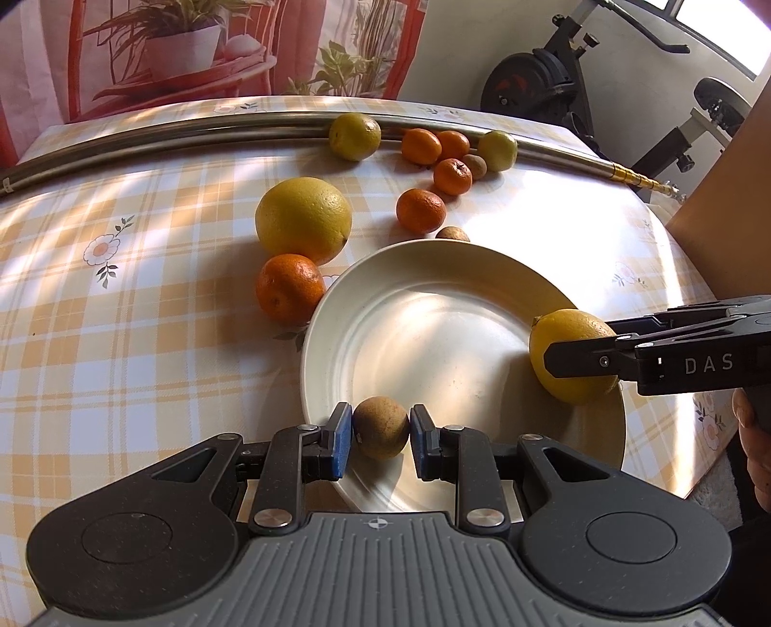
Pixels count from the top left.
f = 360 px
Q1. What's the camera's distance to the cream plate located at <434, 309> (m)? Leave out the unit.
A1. 0.229

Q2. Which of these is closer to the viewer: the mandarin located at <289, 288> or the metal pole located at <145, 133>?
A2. mandarin

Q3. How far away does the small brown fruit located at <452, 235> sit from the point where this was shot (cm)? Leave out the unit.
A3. 24.9

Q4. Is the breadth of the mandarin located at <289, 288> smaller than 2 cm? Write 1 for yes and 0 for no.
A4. 0

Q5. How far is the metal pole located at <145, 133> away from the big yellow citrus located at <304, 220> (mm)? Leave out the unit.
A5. 223

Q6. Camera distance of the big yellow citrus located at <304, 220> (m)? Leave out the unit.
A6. 0.191

